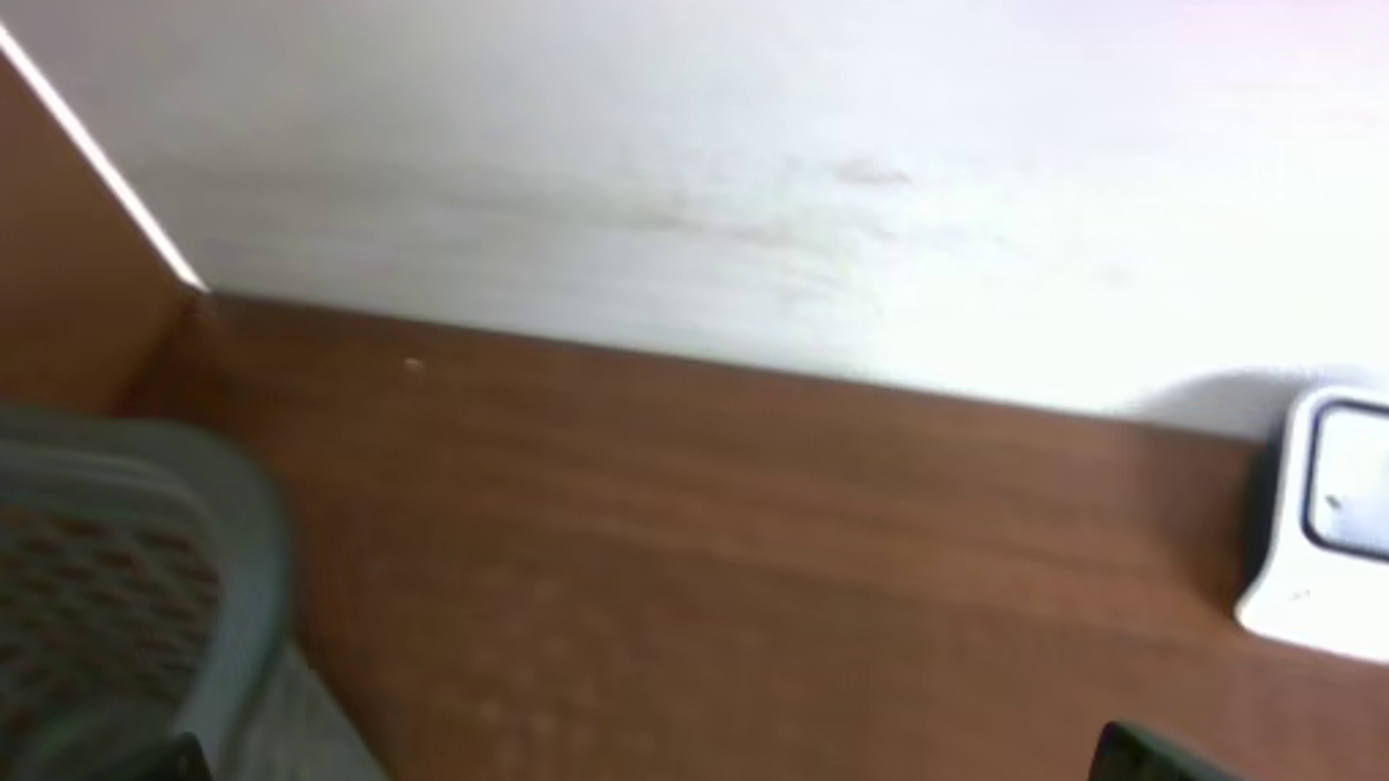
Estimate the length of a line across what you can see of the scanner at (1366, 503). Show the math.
Physical size ≈ 14.4 cm
Edges: (1350, 657), (1378, 394)
Size in the image = √((1378 - 1350)² + (657 - 394)²) = 264 px
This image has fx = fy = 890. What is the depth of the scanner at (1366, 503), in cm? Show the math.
Depth = focal length · physical size / size in the image = 890 · 14.4 / 264 = 48.5 cm
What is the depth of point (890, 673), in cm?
50.5
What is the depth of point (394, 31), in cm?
48.0
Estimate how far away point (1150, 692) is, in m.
0.487
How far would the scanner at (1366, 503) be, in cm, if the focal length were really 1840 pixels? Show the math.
Depth = focal length · physical size / size in the image = 1840 · 14.4 / 264 = 100.4 cm
